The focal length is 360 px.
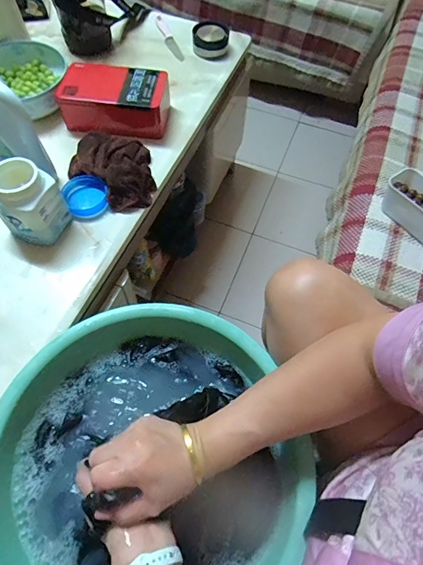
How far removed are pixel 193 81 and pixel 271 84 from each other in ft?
2.43

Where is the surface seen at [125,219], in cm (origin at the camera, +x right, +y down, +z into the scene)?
(-15.2, -11.2, 63.2)

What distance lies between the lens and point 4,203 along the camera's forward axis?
51.6 centimetres

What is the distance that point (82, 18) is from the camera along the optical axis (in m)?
0.80

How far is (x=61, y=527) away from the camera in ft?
1.48

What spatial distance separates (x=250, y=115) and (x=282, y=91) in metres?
0.18

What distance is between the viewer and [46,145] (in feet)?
2.40

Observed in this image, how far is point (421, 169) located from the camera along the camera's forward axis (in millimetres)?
801

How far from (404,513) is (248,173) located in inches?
46.97

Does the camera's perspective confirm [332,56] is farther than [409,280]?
Yes

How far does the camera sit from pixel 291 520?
420 millimetres

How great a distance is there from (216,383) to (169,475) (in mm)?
193

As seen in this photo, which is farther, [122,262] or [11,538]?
[122,262]

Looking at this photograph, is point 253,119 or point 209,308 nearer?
point 209,308

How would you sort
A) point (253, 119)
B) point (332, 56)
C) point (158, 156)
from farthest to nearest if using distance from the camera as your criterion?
point (253, 119)
point (332, 56)
point (158, 156)

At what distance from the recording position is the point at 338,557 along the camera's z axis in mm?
315

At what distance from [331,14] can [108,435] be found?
139.3 cm

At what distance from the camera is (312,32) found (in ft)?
3.93

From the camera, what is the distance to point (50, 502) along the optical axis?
462 mm

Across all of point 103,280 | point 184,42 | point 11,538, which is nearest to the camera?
point 11,538

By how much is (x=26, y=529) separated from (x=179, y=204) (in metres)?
0.78

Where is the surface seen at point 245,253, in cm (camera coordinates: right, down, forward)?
(11.1, -9.4, 115.5)

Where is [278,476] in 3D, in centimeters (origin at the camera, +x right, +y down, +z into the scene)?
(8.7, 25.1, 46.2)
